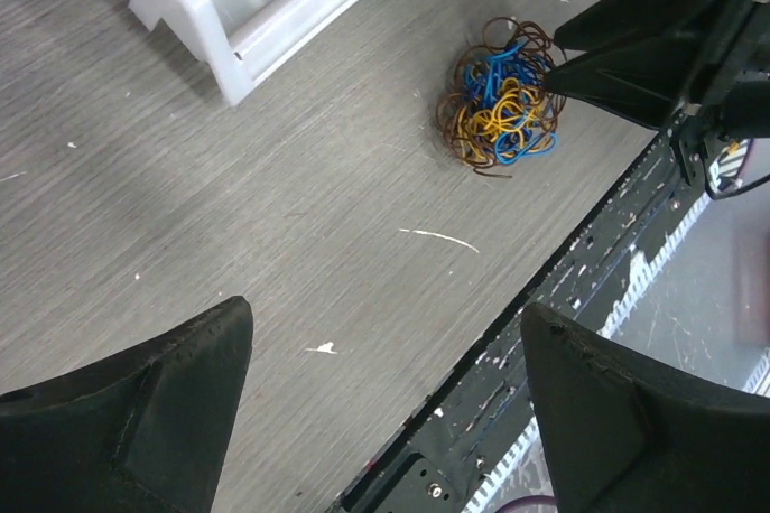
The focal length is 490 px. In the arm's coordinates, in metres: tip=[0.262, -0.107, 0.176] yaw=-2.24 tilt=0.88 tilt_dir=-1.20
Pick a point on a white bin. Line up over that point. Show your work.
White bin: at (248, 3)
Going straight down, the gripper lands at: (243, 242)
Gap right in the picture: about 0.006 m
Gap up in the picture: about 0.134 m
Picture right, in the arm's axes = (cos(yaw), sin(yaw)) = (cos(-2.24), sin(-2.24)) = (-0.620, -0.784)
Picture up, in the arm's axes = (-sin(yaw), cos(yaw)) = (0.784, -0.620)
Move = gap right * picture right + gap up * picture up = 0.006 * (-0.620, -0.784) + 0.134 * (0.784, -0.620) = (0.101, -0.088) m
Target = tip + move = (0.262, -0.107) + (0.101, -0.088) = (0.363, -0.195) m
Length of the move = sqrt(0.101^2 + (-0.088)^2) = 0.134 m
Lined up to begin with (within 0.02 m)? 0.134 >= 0.02, so no
